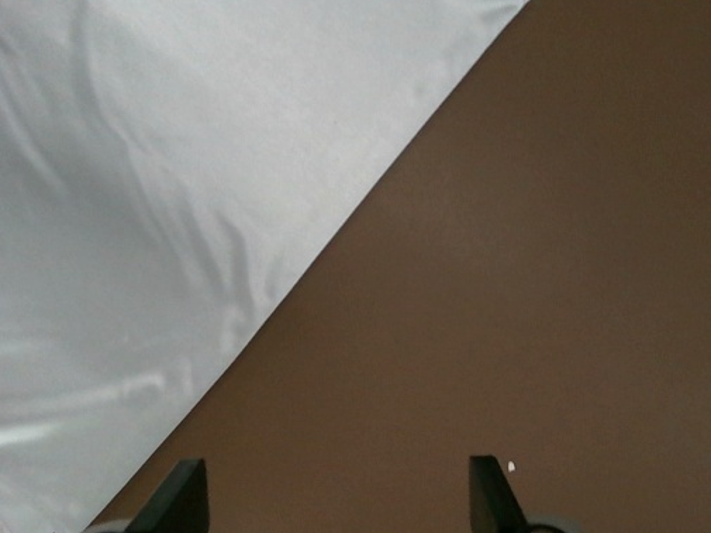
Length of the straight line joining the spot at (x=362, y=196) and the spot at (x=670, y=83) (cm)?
32.4 centimetres
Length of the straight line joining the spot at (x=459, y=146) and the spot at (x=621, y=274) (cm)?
21.5 centimetres
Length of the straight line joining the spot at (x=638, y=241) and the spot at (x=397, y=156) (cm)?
26.2 centimetres
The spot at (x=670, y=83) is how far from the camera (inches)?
20.6 inches
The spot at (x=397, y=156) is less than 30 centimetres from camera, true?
no
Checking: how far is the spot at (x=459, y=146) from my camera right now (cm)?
51.5 centimetres
